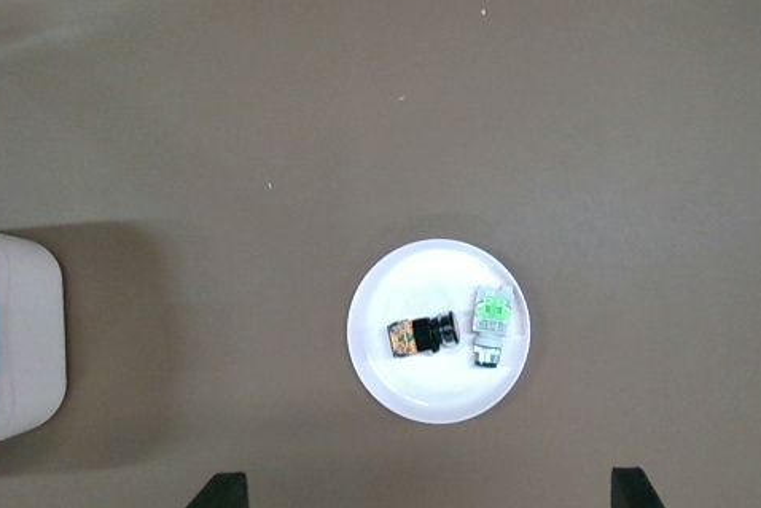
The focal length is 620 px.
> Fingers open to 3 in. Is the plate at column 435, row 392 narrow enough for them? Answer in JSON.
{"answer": false}
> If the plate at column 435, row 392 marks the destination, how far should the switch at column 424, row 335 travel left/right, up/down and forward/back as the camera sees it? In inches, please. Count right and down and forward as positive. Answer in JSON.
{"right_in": 0.4, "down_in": 2.4, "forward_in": 0.9}
